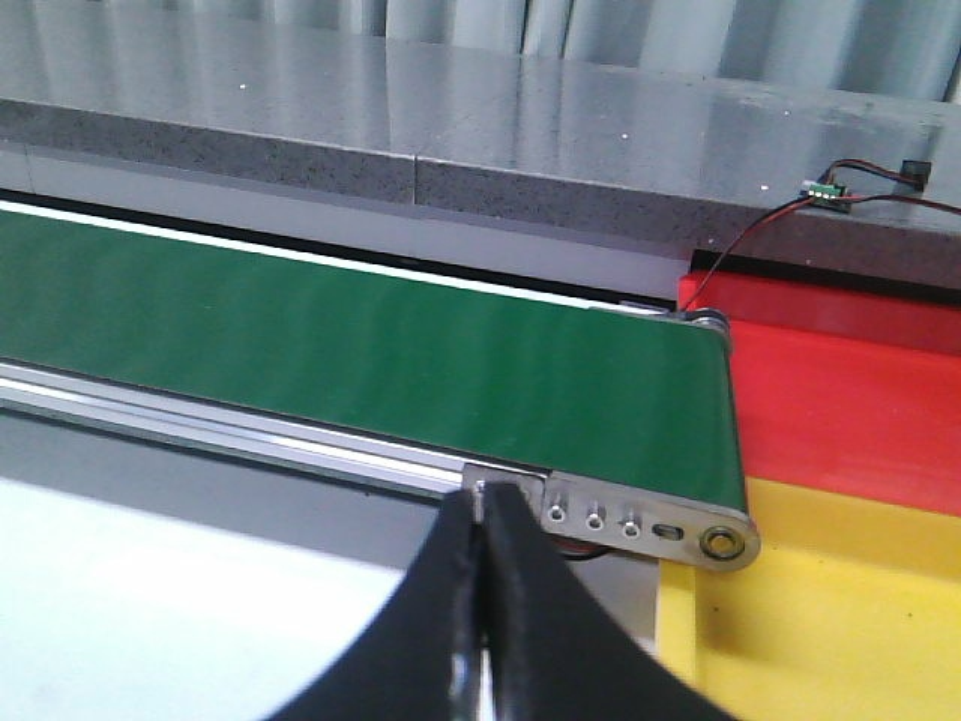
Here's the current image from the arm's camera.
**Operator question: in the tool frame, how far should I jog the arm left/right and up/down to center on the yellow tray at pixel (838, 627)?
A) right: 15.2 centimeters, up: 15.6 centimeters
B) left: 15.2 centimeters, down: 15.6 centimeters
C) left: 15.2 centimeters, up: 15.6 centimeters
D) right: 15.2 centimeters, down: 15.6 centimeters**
D)

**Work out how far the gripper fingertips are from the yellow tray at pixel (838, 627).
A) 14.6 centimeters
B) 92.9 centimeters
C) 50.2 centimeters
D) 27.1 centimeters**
D)

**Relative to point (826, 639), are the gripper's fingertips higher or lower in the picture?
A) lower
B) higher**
B)

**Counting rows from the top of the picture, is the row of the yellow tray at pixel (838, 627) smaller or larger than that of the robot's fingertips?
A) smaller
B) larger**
B)

